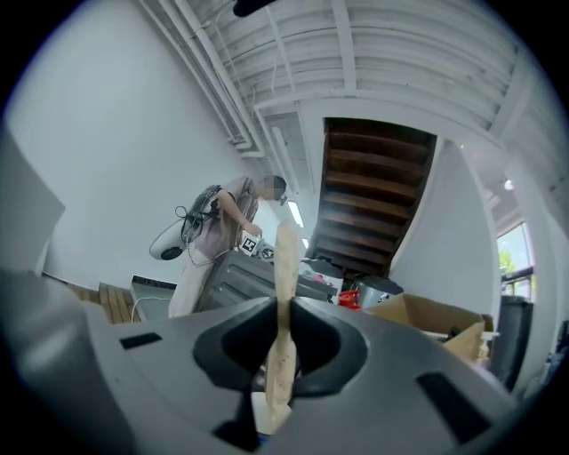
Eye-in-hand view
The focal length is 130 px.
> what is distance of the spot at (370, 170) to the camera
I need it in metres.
Somewhere near 1.364 metres.
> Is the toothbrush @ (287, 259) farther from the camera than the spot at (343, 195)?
No.
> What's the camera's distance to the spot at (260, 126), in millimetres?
It's about 1527 millimetres away.
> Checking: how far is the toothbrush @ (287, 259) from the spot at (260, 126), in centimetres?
202.4 centimetres or so.
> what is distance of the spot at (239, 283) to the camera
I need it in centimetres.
About 54.8 centimetres from the camera.
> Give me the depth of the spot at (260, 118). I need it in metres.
Estimated at 1.309 metres.
